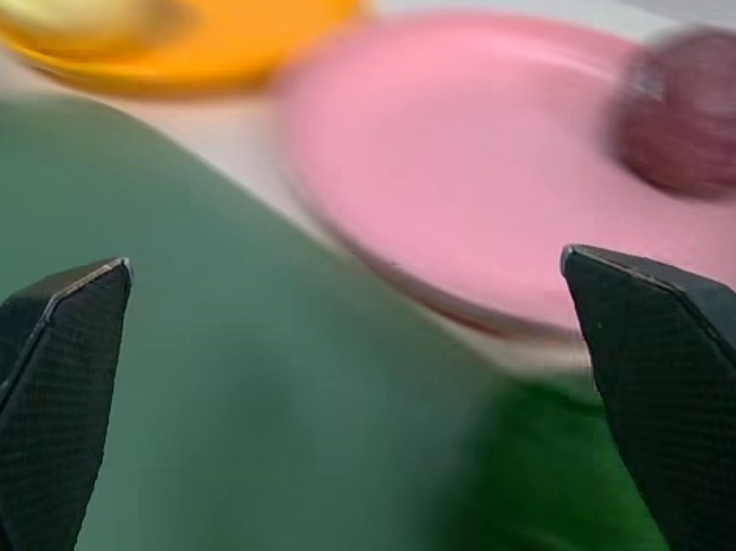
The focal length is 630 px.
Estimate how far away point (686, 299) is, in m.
0.07
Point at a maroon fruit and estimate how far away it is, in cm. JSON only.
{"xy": [703, 109], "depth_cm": 21.1}
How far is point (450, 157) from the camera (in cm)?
24.7
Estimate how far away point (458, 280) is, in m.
0.20
